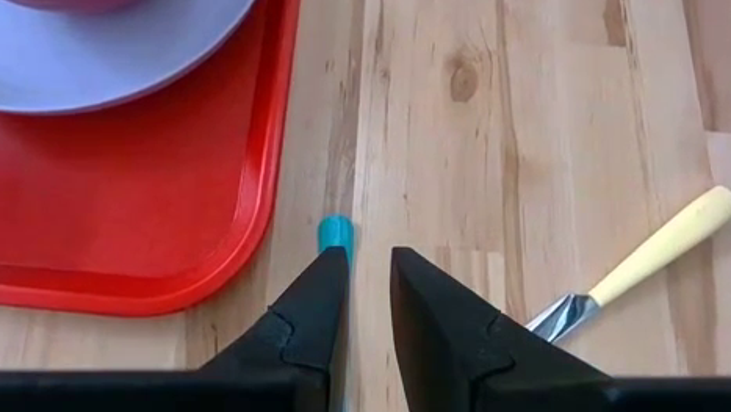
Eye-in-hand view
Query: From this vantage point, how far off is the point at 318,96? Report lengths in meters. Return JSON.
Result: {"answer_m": 0.31}
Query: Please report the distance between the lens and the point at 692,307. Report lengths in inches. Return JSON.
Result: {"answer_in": 12}
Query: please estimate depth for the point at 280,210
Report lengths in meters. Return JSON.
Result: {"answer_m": 0.29}
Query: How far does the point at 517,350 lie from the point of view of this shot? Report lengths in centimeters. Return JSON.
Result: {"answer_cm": 7}
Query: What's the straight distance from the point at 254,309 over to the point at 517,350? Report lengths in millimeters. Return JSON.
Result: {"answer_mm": 223}
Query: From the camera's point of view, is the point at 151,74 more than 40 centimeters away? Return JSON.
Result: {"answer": false}
